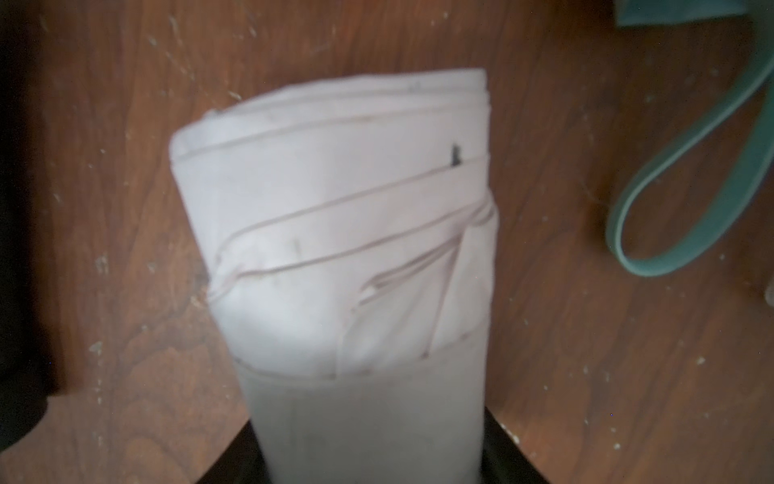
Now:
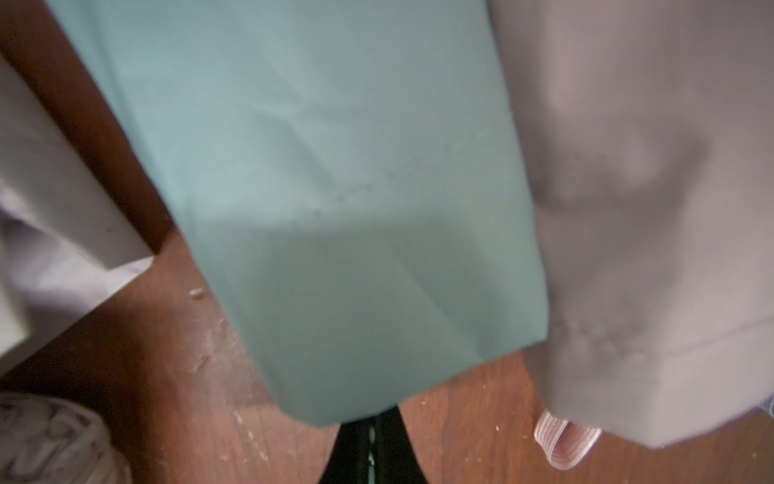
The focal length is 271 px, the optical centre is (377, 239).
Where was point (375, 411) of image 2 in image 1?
moved
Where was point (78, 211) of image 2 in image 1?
out of view
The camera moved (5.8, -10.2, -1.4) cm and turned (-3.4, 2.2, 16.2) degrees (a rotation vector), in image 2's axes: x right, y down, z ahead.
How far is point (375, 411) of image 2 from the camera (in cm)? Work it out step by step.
In image 1: it moved, so can't triangulate
Depth by eye: about 5.6 cm
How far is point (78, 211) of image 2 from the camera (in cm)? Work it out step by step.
In image 1: out of view, so can't triangulate
Depth by eye: about 5.8 cm
